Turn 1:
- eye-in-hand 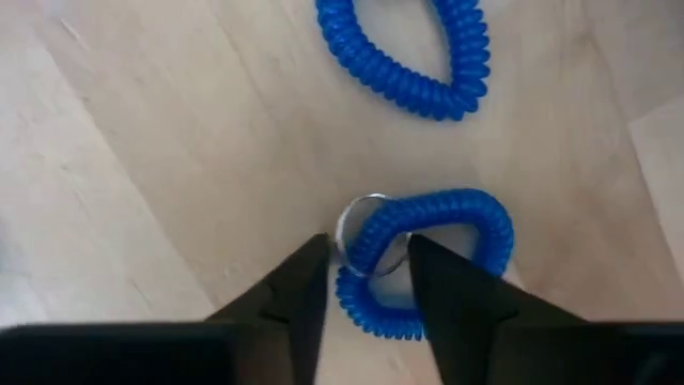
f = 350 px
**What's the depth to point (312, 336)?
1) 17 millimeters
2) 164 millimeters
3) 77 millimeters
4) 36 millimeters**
3

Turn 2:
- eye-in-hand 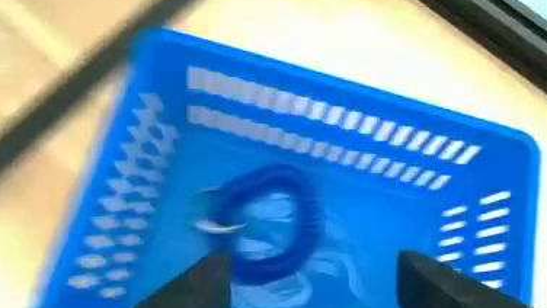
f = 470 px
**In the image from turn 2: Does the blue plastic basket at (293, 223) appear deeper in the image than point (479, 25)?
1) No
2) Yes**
1

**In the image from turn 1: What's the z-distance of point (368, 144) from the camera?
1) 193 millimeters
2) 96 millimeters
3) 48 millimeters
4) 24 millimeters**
2

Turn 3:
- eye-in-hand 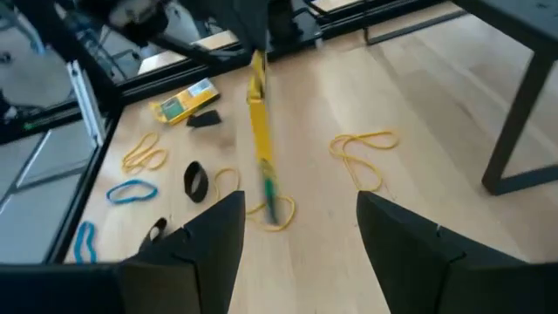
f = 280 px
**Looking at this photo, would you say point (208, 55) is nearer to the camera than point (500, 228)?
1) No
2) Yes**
1

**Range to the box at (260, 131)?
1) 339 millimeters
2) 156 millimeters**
2

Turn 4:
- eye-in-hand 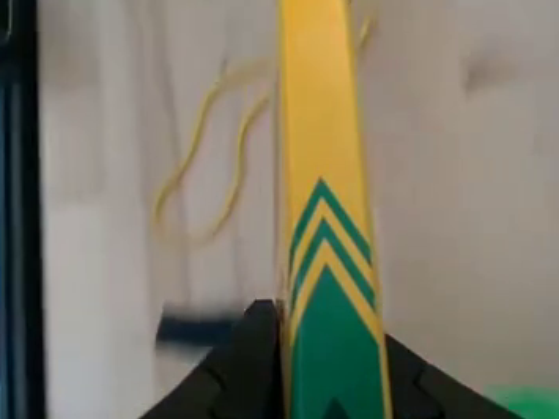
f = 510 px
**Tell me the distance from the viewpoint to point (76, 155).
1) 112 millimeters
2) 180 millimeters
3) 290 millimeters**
3

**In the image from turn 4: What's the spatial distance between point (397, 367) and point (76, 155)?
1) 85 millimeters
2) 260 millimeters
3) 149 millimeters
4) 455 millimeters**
2

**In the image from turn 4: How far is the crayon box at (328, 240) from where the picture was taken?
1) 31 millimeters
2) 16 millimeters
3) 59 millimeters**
3

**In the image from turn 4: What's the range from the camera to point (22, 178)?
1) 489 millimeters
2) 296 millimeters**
2

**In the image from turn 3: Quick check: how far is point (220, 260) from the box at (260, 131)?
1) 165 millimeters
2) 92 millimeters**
2

